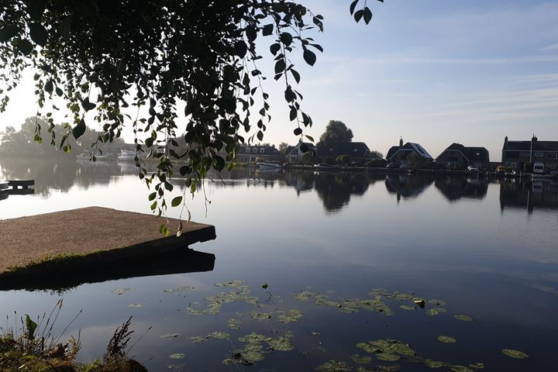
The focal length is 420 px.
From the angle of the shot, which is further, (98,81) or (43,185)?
(43,185)

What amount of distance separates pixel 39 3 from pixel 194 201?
2553cm

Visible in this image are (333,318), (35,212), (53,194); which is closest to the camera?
(333,318)

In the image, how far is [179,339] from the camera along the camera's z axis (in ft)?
22.4

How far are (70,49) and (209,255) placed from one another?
29.8 feet

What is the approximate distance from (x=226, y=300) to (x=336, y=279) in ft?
10.7

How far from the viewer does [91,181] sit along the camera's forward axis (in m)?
42.2

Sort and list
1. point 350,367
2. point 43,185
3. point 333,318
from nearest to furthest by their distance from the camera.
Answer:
point 350,367, point 333,318, point 43,185

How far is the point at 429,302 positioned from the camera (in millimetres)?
9195

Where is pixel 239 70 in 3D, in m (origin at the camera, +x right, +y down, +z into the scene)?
(-0.32, -0.91, 3.31)

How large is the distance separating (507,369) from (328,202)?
2240cm

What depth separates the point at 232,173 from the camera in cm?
6750

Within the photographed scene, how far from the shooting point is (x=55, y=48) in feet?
14.4

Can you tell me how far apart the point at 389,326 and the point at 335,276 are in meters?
3.38

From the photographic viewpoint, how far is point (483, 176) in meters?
73.9

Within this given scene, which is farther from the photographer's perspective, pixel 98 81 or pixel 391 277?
pixel 391 277

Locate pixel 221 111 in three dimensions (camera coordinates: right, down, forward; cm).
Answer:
(-41, -53, 298)

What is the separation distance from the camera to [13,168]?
221 feet

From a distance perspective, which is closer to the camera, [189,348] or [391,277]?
[189,348]

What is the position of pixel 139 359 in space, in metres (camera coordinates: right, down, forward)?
(-2.07, 2.56, 6.17)

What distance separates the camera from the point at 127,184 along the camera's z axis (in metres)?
40.2

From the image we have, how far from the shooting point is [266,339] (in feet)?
22.7

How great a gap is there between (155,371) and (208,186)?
119ft
